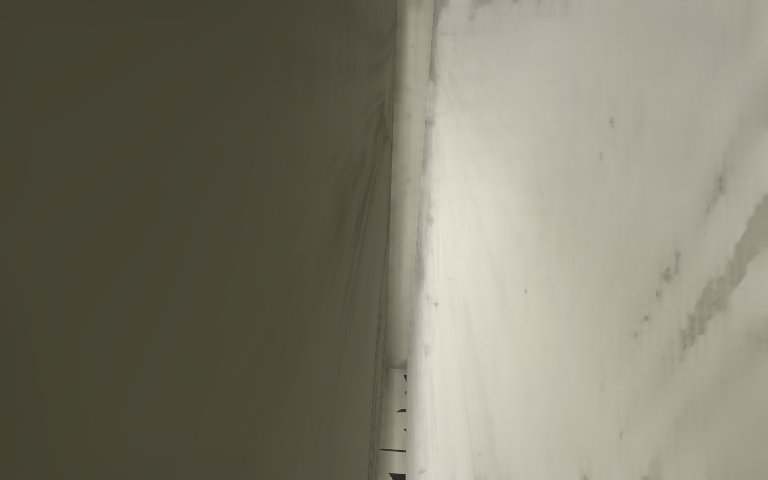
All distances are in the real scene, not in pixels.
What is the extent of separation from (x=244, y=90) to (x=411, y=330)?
241.4 cm

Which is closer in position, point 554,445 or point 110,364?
point 110,364

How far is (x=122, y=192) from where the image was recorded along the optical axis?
0.246ft

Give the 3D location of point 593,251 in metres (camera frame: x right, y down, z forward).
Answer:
(0.115, 0.006, 0.217)

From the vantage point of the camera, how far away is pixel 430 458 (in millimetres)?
1004

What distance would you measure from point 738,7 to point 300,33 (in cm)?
17.1

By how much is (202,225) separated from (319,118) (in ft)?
0.518

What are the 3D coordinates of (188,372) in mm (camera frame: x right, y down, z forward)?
(-51, 34, 102)

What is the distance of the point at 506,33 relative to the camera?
430 mm

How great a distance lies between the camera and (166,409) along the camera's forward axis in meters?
0.093

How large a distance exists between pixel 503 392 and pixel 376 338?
84.6 centimetres

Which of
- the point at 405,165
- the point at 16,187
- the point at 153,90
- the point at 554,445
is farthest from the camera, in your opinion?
the point at 405,165

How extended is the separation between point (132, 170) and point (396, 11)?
184.2 centimetres

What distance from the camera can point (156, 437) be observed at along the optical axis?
89mm

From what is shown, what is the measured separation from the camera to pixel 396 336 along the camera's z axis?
2.748 m

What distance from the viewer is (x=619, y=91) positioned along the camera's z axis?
0.198 m

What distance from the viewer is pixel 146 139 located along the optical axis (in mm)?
81

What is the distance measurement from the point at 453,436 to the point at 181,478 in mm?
642

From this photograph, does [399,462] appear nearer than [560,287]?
No

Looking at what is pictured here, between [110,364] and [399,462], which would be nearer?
[110,364]

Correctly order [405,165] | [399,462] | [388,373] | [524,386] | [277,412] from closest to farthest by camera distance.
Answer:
[277,412] → [524,386] → [405,165] → [399,462] → [388,373]

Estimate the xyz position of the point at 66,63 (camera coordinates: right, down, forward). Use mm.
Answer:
(-49, -27, 61)

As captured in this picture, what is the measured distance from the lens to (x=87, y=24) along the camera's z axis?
0.065 m
